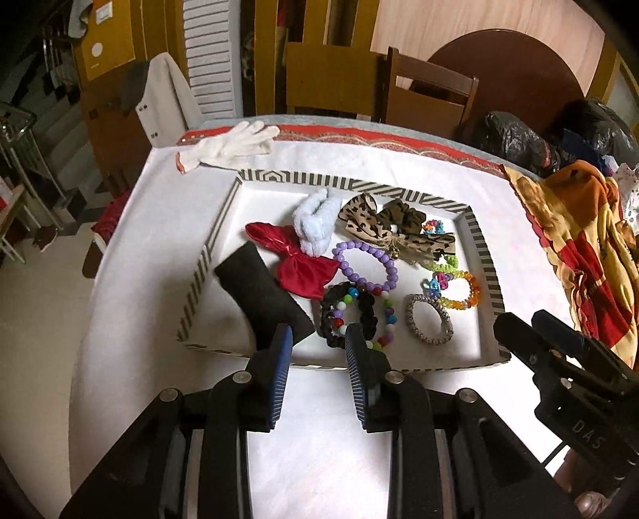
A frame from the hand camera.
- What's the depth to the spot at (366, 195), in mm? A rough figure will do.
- The camera is 264 millimeters from the spot at (366, 195).
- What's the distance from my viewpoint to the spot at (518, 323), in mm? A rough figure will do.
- I'd say 104 millimeters.
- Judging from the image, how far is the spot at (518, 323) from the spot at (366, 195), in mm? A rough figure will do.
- About 206 millimeters.
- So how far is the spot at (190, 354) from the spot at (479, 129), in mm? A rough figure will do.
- I'd say 1029 millimeters.
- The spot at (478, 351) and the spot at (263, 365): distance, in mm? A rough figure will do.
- 254 millimeters
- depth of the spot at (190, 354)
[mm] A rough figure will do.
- Approximately 203 millimeters.
